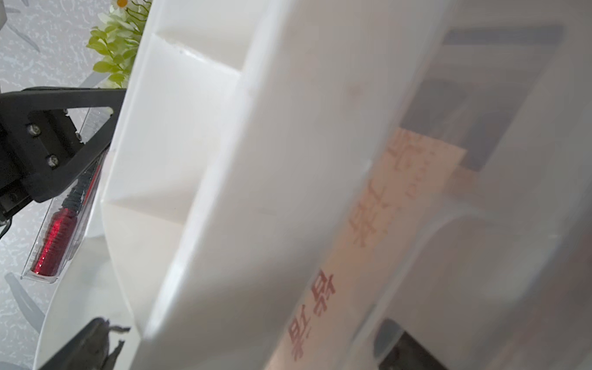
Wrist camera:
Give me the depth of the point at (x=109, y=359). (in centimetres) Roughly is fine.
8 cm.
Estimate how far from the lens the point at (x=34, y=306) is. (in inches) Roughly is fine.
21 in.
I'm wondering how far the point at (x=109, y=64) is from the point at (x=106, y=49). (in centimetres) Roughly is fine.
2 cm.
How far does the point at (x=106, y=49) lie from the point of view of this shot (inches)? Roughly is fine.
11 in.
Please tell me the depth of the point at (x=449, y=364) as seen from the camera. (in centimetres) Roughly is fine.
11 cm.
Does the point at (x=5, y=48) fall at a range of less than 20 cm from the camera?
No.
